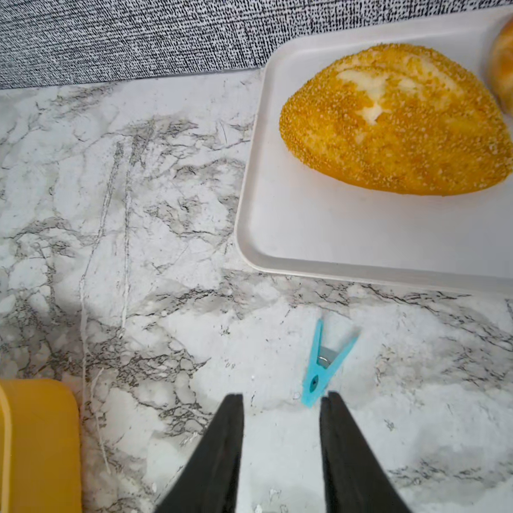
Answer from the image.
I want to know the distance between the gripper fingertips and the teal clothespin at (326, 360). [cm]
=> Roughly 11.9 centimetres
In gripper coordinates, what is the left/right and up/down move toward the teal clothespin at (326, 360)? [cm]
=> 3.2 centimetres right and 7.2 centimetres down
